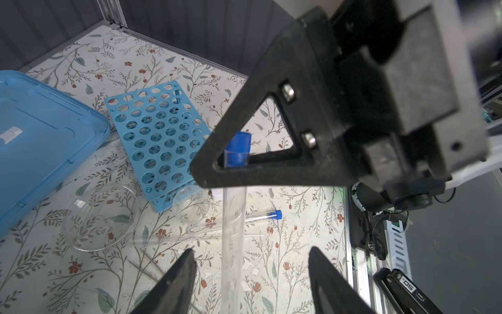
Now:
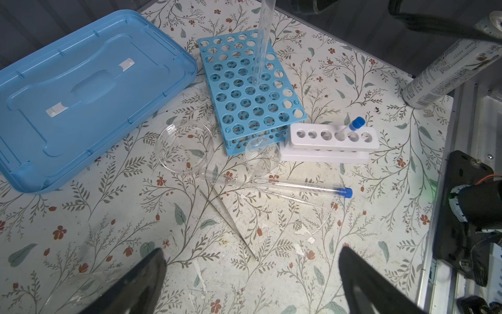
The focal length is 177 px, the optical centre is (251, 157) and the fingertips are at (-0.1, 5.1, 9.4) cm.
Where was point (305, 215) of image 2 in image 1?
[246, 248]
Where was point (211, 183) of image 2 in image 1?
[142, 248]
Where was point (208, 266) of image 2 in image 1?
out of view
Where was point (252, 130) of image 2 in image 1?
[176, 184]
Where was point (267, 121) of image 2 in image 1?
[190, 171]
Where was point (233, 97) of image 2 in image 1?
[151, 154]
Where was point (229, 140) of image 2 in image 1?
[152, 200]
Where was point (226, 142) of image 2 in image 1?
[150, 201]
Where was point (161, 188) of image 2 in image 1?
[76, 276]
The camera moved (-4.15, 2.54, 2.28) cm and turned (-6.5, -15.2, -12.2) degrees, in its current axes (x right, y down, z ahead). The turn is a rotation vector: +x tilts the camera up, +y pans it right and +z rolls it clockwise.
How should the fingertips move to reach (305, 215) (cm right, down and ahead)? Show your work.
Same point in image 1: (246, 248)
Lens distortion: small
Corrected for the turn = (246, 248) rotated by (6.5, 15.2, 12.2) degrees = (276, 227)
Shift in x = 276 - 305 = -29 px
Pixels from centre = 276 - 251 = 25 px
Depth = (focal length * move right - pixels from centre * move ahead) / shift = (177 * (-4.15) - 25 * 2.28) / (-29) = (-734.55 - 57) / (-29) = -791.55 / (-29) = 27.3 cm
Right of the camera: about 8.4 cm
Down from the camera: about 8.5 cm
Offset = (right, down, depth) - fingertips = (8.4, 8.5, 27.3) - (-0.1, 5.1, 9.4) = (8.5, 3.4, 17.9) cm
Between the fingers? no
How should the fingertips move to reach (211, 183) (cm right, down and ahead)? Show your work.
Same point in image 1: (142, 248)
Lens distortion: small
Corrected for the turn = (142, 248) rotated by (6.5, 15.2, 12.2) degrees = (190, 199)
Shift in x = 190 - 211 = -21 px
Pixels from centre = 190 - 251 = -61 px
Depth = (focal length * move right - pixels from centre * move ahead) / shift = (177 * (-4.15) - (-61) * 2.28) / (-21) = (-734.55 - (-139.08)) / (-21) = -595.47 / (-21) = 28.4 cm
Right of the camera: about -6.4 cm
Down from the camera: about 4.0 cm
Offset = (right, down, depth) - fingertips = (-6.4, 4.0, 28.4) - (-0.1, 5.1, 9.4) = (-6.3, -1.1, 19.0) cm
Between the fingers? no
